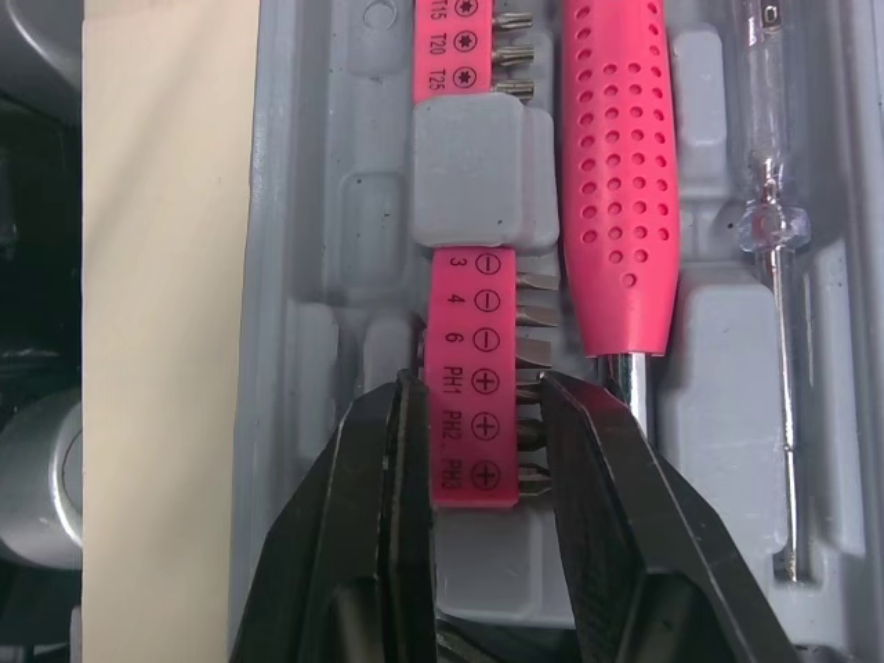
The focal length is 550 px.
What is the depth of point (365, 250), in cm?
11.0
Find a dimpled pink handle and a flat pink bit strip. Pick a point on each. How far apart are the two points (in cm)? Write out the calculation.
Dimpled pink handle: pixel (616, 178), depth ≈ 9.6 cm
Flat pink bit strip: pixel (470, 332), depth ≈ 9.8 cm
Offset in the image plane ≈ 3.8 cm
Depth offset = 9.8 - 9.6 = 0.2 cm
Total distance = √(offset in the image plane² + depth offset²) = √(3.8² + 0.2²) = 3.8 cm
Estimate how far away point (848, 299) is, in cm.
9.1
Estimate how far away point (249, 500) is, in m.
0.099
